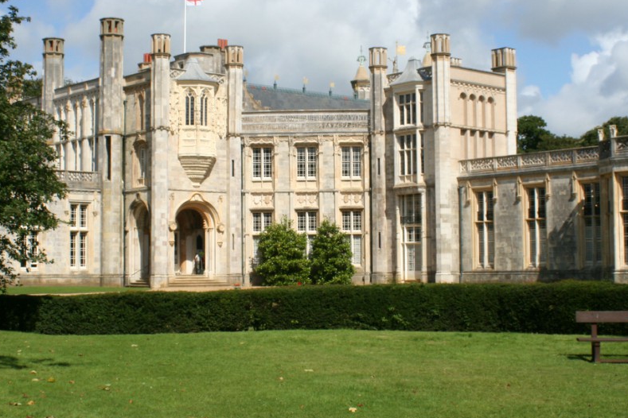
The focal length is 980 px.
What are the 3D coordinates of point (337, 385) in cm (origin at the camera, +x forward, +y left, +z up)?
(1666, -41, -299)

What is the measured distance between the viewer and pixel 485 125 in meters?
53.4

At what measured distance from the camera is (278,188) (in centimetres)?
5474

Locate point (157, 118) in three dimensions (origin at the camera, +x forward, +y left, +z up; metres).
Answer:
(52.55, 8.42, 4.90)

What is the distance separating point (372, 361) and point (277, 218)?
3485cm

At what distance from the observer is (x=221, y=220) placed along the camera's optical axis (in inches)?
2138

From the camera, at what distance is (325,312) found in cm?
2801

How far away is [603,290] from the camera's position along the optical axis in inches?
976

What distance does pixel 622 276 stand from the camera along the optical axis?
40062mm

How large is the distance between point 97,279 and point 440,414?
42402 mm

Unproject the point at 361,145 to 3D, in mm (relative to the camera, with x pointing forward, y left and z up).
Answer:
(54419, -2662, 3573)

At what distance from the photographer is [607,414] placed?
1356 centimetres

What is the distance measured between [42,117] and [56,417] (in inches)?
615

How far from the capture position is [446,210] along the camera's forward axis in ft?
165

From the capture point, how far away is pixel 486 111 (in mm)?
53579

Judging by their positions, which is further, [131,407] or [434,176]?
[434,176]

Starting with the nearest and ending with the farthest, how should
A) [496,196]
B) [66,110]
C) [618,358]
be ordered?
[618,358] → [496,196] → [66,110]

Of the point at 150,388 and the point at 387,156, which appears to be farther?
the point at 387,156

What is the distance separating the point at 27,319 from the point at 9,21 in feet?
28.0

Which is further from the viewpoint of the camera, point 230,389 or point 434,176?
point 434,176

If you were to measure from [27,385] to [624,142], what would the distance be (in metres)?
29.9

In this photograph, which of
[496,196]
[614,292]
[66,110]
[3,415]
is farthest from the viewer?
[66,110]

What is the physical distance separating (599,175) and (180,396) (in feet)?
99.6
